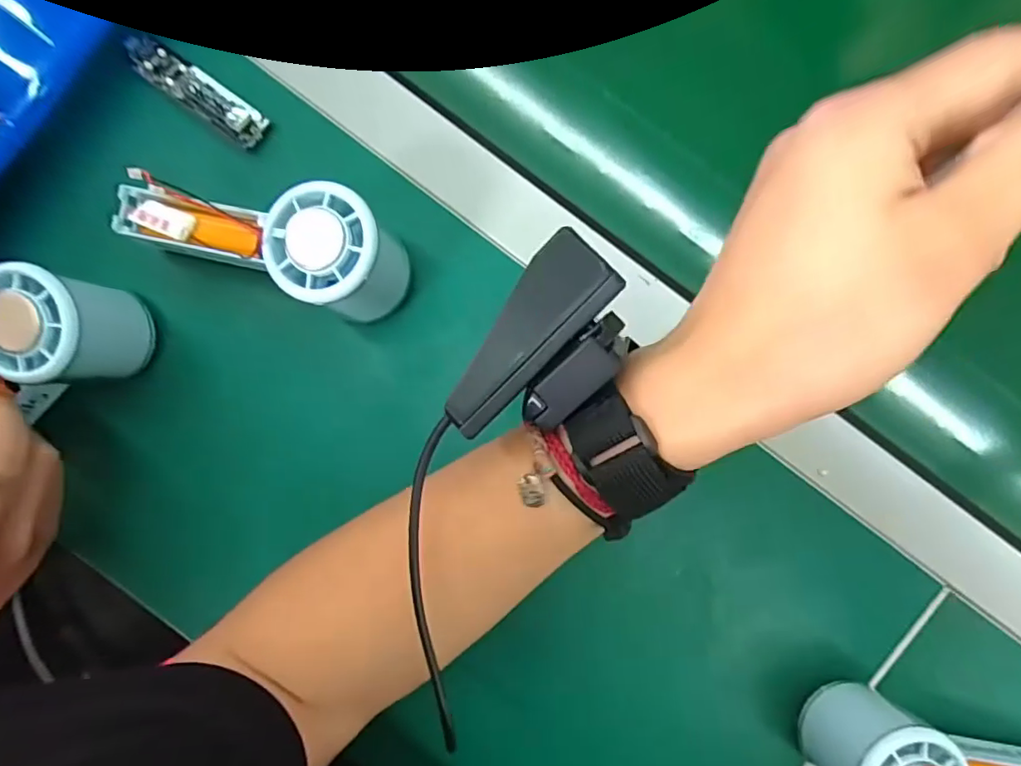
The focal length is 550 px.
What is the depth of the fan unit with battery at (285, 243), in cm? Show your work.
Endpoints: (126, 170), (411, 277)
True size ≈ 16.1 cm
Size in the image = √((411 - 126)² + (277 - 170)²) = 304 px
Depth = focal length · true size / size in the image = 550 · 16.1 / 304 = 29.1 cm
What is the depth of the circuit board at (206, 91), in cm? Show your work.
Endpoints: (123, 41), (264, 138)
True size ≈ 9.8 cm
Size in the image = √((264 - 123)² + (138 - 41)²) = 171 px
Depth = focal length · true size / size in the image = 550 · 9.8 / 171 = 31.5 cm
